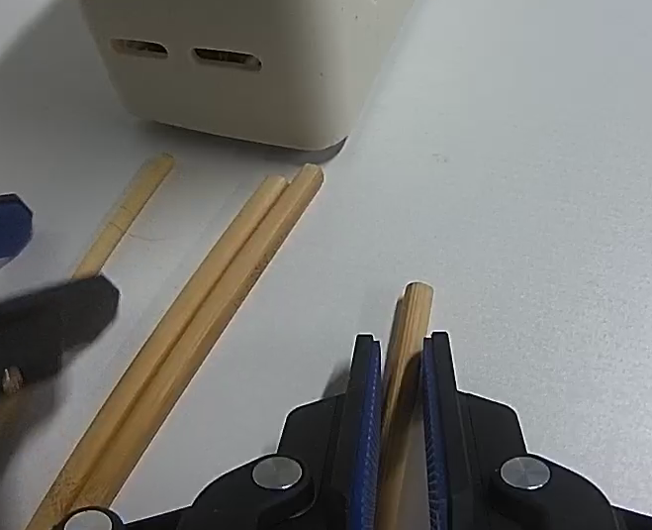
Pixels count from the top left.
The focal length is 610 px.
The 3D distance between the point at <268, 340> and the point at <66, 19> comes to 174 millimetres.
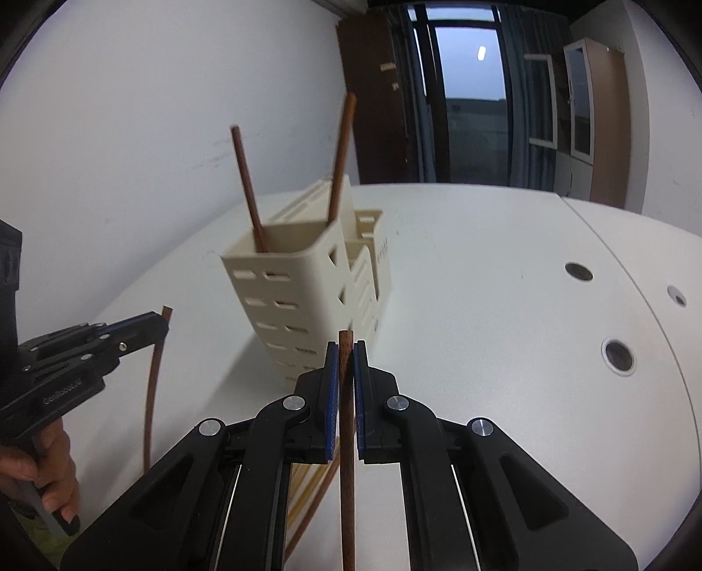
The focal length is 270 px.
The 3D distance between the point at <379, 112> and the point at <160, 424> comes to 2315 millimetres.
